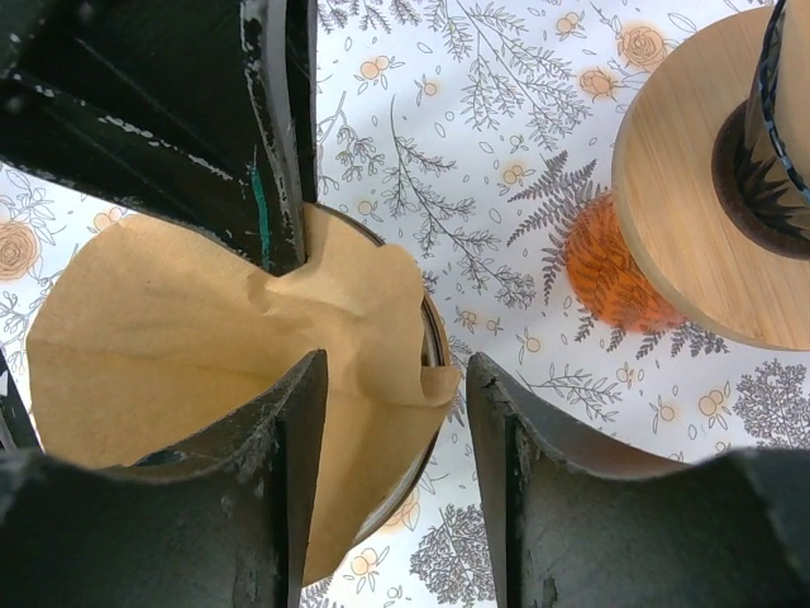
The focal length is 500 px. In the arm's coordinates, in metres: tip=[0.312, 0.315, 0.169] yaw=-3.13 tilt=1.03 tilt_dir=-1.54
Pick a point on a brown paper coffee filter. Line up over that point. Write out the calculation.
Brown paper coffee filter: pixel (158, 291)
Going straight down, the gripper lands at: (395, 364)
Offset right in the image ≈ -0.077 m
Offset up in the image ≈ 0.024 m
Image right, in the arm's axes = (cos(yaw), sin(yaw)) = (cos(-3.13), sin(-3.13)) = (-1.000, -0.012)
Image up, in the arm's axes = (-sin(yaw), cos(yaw)) = (0.012, -1.000)
Move = offset right × image right + offset up × image up = -0.077 × (-1.000, -0.012) + 0.024 × (0.012, -1.000) = (0.077, -0.023) m
Target = tip + move = (0.312, 0.315) + (0.077, -0.023) = (0.389, 0.292) m
Length of the move = √(0.077² + (-0.023)²) = 0.080 m
Lined up before the move (within 0.02 m)? 0.080 ≥ 0.02, so no
